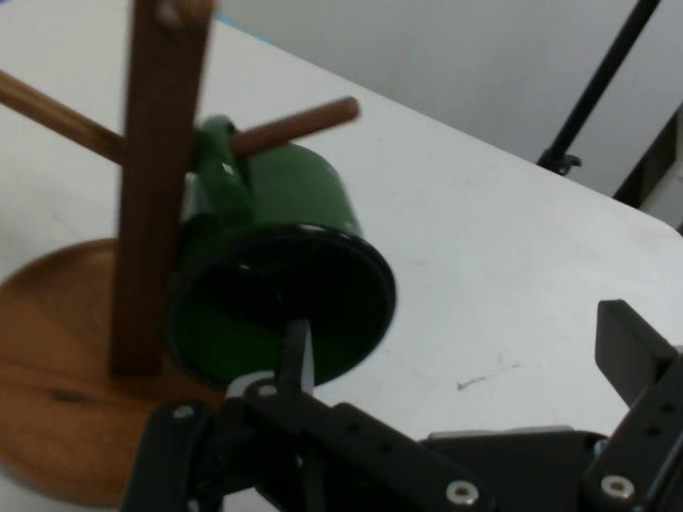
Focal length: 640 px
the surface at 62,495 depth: 11 inches.
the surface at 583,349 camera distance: 17 inches.
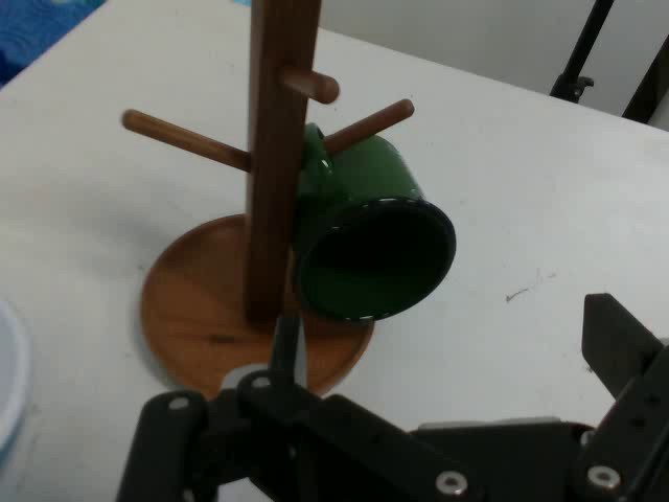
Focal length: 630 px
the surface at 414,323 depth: 17 inches.
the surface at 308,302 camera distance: 14 inches.
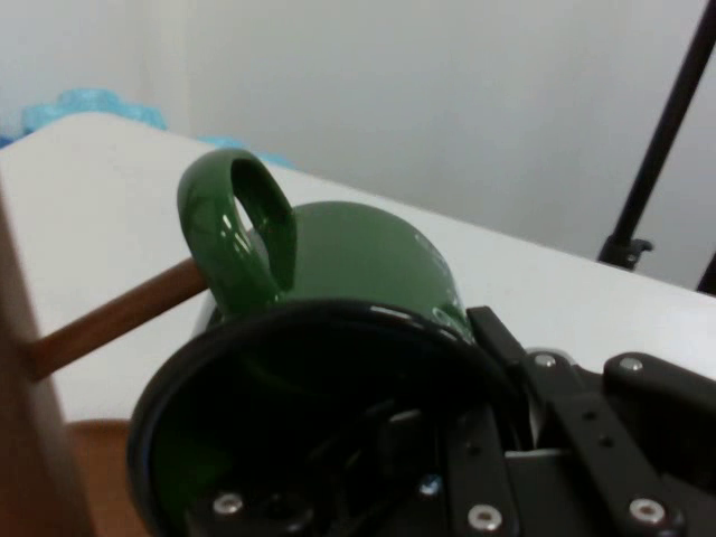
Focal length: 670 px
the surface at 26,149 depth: 21 inches.
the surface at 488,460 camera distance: 4 inches.
